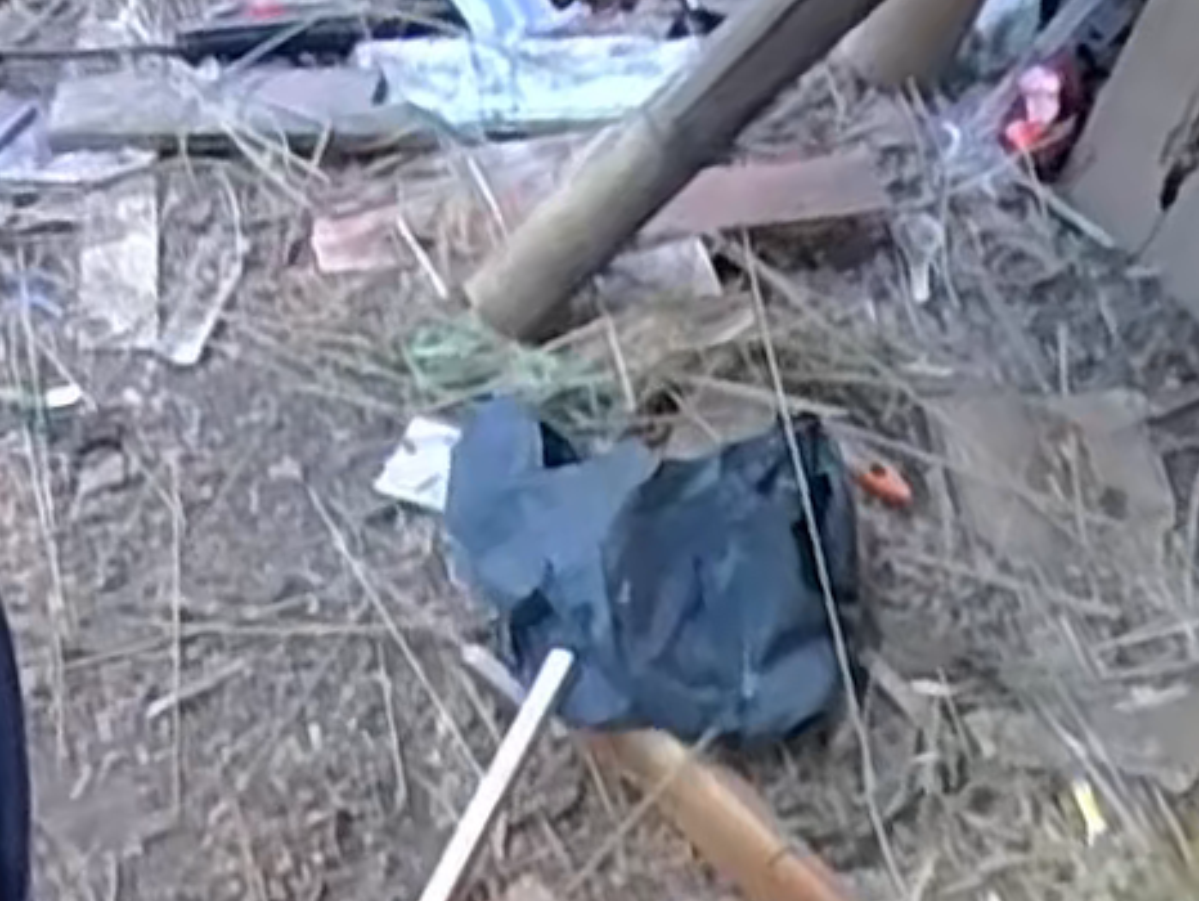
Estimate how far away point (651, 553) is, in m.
0.866
